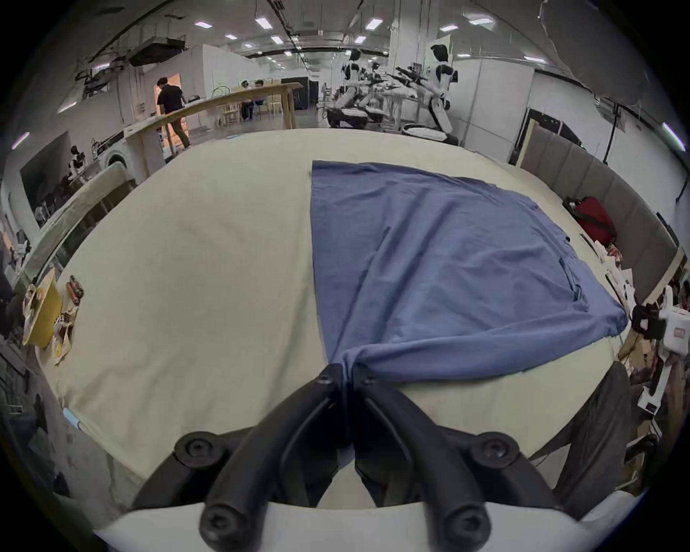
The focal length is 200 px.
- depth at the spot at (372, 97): 334.4 cm
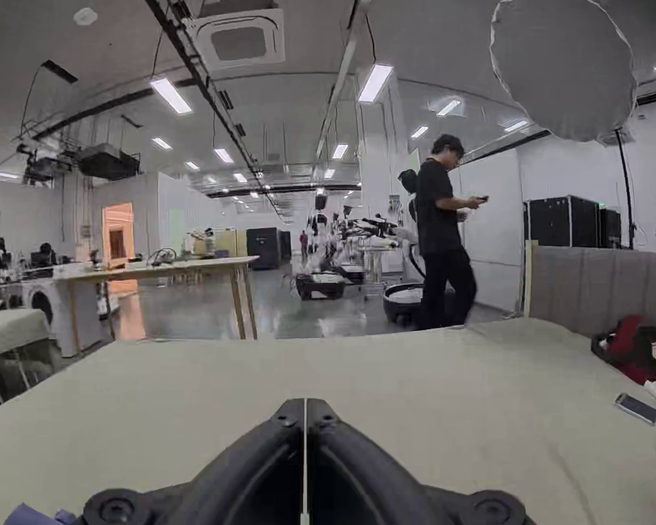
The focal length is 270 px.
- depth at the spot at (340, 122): 717.3 cm
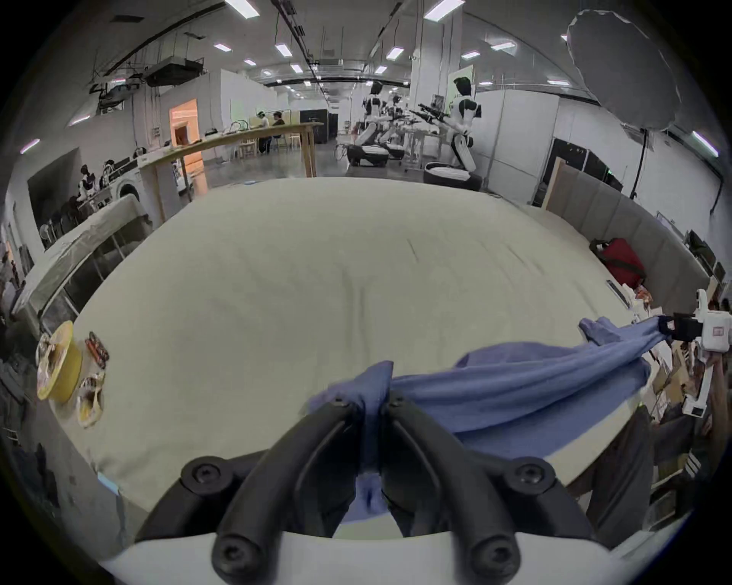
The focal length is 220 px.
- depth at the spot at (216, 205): 66.5 cm
